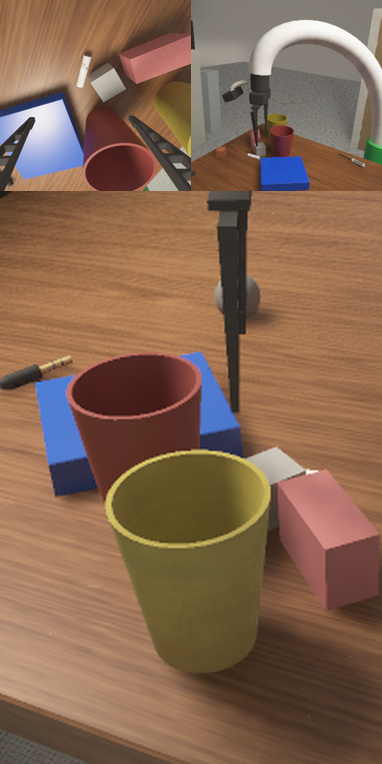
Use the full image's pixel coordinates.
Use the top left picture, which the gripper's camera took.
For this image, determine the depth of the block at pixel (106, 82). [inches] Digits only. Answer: 7.4
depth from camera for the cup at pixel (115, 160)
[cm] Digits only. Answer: 21.4
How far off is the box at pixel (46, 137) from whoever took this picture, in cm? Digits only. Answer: 21.5
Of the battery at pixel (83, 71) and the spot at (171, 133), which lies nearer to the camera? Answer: battery at pixel (83, 71)
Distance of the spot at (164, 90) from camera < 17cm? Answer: no
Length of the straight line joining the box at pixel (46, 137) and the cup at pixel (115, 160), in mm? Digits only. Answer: 105
